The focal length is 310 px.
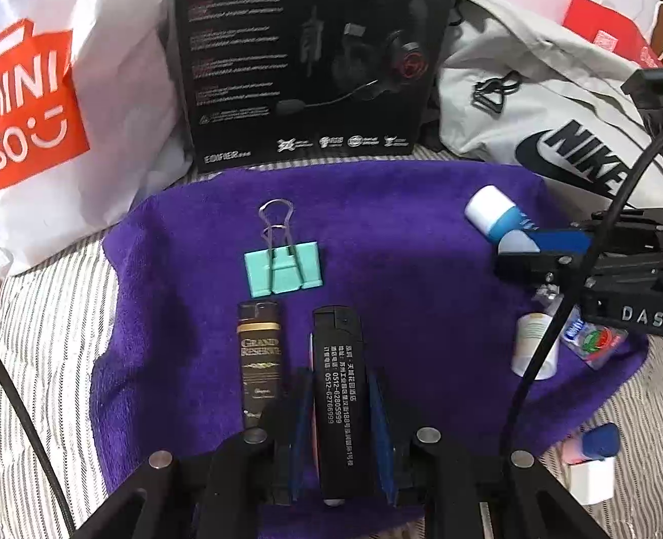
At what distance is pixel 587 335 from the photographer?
0.509 ft

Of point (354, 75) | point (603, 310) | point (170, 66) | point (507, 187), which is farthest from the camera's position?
point (507, 187)

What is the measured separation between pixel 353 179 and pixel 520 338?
0.505 feet

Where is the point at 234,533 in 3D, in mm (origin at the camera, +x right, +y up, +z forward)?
(-20, -51, 42)

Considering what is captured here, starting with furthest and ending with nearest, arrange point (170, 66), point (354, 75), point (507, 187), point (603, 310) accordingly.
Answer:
point (507, 187), point (354, 75), point (170, 66), point (603, 310)

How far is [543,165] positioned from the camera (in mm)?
233

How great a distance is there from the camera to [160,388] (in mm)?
124

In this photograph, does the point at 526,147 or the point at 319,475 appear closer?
the point at 319,475

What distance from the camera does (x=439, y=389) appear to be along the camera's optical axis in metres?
0.15

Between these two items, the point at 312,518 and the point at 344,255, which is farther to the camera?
the point at 344,255

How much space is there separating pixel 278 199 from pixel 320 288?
0.07m

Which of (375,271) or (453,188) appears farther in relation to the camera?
(453,188)

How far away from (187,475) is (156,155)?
0.23m

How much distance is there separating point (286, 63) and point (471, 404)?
260mm

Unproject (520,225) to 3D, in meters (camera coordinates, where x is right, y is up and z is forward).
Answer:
(0.136, 0.035, 0.194)

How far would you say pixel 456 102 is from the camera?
25.4cm

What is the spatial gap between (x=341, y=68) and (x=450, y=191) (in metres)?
0.13

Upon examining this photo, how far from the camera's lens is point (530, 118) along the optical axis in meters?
0.22

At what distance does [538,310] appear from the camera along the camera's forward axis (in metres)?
0.18

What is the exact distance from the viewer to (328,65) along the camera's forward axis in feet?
0.67

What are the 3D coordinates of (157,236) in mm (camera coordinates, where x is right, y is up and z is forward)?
(-109, 23, 173)

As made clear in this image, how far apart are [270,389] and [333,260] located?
92mm

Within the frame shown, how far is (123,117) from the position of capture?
0.15 metres
